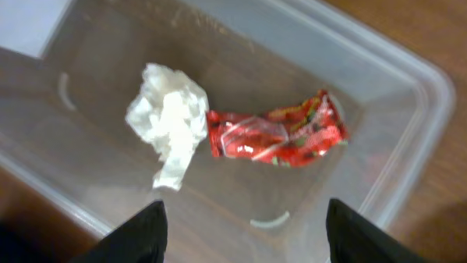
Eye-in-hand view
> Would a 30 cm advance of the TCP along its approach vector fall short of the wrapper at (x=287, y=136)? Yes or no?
No.
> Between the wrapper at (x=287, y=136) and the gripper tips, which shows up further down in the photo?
The gripper tips.
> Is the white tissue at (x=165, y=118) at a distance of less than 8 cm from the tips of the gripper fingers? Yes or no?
No.
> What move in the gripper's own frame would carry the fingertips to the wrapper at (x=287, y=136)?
1.3 in right, then 1.2 in down, then 4.5 in forward.
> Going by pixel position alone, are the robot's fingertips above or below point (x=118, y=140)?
Below.
